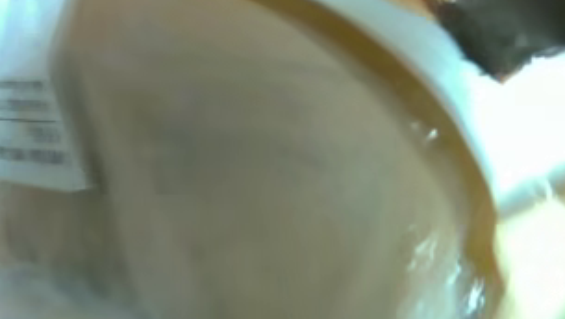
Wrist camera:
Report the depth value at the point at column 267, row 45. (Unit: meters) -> 0.155 m.
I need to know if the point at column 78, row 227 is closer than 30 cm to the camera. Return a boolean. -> True
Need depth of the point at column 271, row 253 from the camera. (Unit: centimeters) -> 16.3 cm.
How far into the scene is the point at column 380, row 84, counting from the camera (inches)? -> 6.5 in.
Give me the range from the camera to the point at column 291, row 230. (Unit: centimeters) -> 16.4 cm.
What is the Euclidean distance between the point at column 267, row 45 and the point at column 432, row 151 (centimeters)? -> 5.7 cm.
